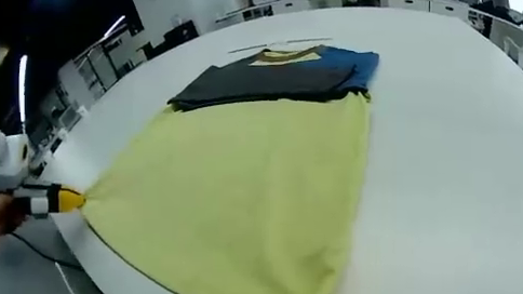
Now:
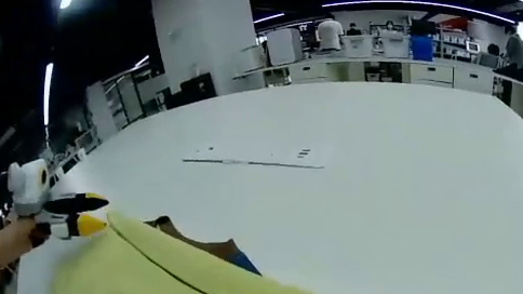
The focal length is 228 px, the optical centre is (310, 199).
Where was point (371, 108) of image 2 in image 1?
[358, 19]
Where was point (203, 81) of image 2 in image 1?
[187, 28]
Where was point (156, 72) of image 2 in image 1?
[134, 31]
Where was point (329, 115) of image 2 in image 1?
[329, 22]
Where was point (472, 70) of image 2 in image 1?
[448, 3]
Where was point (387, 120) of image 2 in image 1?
[370, 23]
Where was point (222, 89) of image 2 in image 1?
[205, 32]
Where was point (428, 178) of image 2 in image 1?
[398, 40]
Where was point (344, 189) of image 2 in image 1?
[352, 43]
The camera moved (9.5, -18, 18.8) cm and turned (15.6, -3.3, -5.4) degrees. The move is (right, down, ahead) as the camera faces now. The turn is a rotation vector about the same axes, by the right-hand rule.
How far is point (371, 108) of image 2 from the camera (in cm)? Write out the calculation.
Match in image 1: (358, 19)
Lens distortion: too large to triangulate
Estimated depth ≈ 46.8 cm
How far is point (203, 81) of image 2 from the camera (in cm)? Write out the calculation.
Match in image 1: (187, 28)
Lens distortion: too large to triangulate
Estimated depth ≈ 218.5 cm
